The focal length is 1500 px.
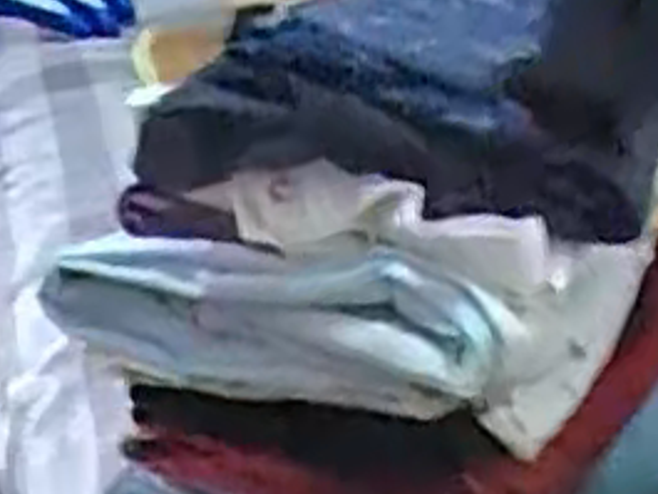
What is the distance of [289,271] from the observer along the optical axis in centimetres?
58.1

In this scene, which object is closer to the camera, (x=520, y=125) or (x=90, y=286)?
(x=520, y=125)

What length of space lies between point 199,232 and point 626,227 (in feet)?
0.56

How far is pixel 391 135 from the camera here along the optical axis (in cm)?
57.0

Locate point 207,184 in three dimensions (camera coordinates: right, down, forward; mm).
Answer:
(-47, -24, 587)

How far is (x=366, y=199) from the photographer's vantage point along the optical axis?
555 millimetres

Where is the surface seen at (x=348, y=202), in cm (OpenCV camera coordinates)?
(0.7, -1.7, 55.8)

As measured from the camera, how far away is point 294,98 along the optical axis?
561 millimetres

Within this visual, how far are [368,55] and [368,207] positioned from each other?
5.7cm

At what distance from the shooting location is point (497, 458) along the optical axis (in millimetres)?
585

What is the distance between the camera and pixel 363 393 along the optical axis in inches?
23.39

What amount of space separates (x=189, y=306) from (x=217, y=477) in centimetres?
7.9

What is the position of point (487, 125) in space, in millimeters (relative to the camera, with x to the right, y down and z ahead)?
(59, -45, 555)

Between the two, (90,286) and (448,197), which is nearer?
(448,197)

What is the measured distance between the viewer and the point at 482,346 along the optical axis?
56.9cm

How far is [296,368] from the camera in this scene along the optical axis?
60.8cm

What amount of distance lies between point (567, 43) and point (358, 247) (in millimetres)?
222

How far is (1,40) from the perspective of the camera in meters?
1.17

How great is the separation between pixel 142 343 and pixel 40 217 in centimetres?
42.2

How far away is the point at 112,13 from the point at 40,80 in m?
0.10
